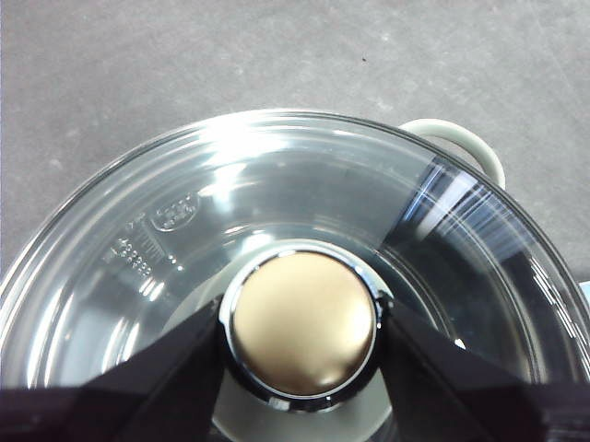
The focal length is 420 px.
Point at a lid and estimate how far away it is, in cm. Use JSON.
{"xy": [154, 238], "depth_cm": 19.8}
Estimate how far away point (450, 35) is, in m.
0.438
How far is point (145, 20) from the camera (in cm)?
42.6
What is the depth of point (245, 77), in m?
0.400
